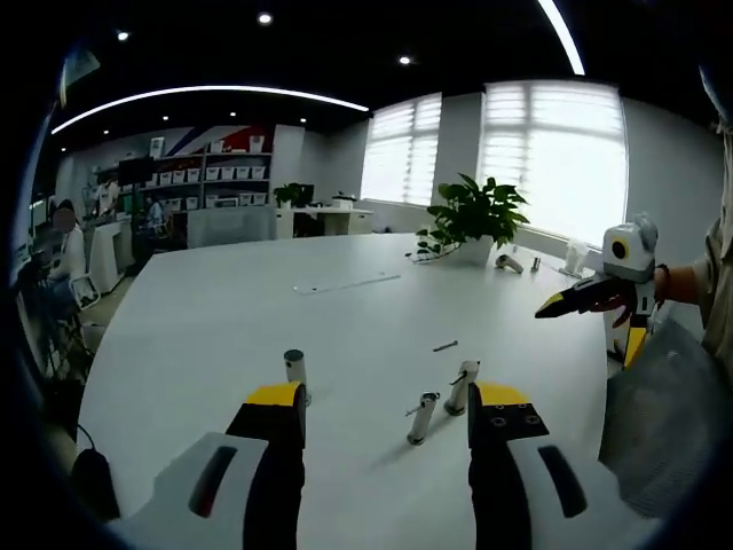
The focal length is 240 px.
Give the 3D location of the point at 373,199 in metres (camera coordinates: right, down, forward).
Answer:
(-0.151, -1.374, 4.026)

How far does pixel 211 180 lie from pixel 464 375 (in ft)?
17.57

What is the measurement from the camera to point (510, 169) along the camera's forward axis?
218.5 cm

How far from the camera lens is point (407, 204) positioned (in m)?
3.42

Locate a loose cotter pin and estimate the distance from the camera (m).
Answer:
[444, 345], 0.370 m

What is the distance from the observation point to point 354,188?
4.43 m

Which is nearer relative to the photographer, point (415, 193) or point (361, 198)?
point (415, 193)

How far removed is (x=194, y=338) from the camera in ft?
0.93

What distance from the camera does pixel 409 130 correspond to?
3.23m

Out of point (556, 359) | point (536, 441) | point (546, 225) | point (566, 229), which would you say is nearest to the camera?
point (536, 441)

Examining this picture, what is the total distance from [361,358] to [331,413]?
0.10 meters

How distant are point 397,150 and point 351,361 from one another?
12.630 feet

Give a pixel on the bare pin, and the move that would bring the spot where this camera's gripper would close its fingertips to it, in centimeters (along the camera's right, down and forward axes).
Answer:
(294, 367), offset (-8.6, 2.3, 9.0)

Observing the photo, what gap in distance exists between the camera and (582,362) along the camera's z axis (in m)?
0.31

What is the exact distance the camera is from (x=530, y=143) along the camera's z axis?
1.92 metres

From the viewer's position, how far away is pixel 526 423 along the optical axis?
0.206ft

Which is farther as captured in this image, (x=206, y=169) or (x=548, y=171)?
(x=206, y=169)

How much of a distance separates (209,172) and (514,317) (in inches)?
213.01

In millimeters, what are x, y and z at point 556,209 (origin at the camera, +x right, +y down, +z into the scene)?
(1714, -698, 1877)
